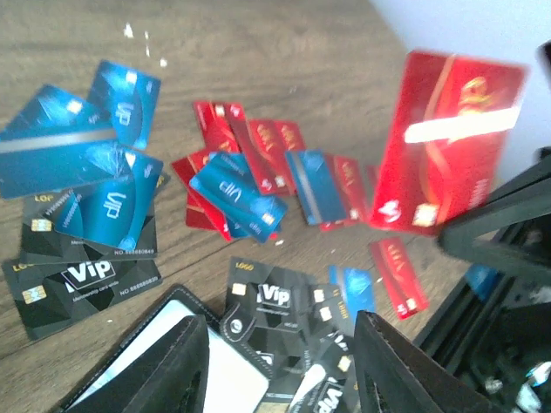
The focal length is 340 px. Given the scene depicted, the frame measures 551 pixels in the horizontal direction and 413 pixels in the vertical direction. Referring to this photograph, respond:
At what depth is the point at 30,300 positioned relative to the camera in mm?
212

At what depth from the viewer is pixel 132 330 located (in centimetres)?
23.2

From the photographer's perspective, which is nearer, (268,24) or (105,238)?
(105,238)

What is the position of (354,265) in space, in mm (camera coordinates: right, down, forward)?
(81, 61, 351)

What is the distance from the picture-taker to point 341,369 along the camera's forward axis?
0.955ft

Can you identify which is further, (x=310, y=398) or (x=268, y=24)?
(x=268, y=24)

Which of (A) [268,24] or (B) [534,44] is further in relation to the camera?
(B) [534,44]

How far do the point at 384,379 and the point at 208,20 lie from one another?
1.419ft

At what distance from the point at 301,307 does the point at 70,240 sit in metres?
0.188

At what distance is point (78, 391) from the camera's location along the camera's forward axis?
0.205m

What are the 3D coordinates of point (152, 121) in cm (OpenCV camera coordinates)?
(-11.1, -7.7, 30.9)

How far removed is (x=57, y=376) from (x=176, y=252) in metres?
0.107

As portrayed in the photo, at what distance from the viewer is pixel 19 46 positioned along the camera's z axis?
280 millimetres

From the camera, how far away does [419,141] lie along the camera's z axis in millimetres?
157

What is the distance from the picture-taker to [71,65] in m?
0.295

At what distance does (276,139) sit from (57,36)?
22.0cm

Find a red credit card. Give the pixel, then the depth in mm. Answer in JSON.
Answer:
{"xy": [446, 141], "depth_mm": 155}

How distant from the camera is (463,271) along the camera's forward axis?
0.434 metres
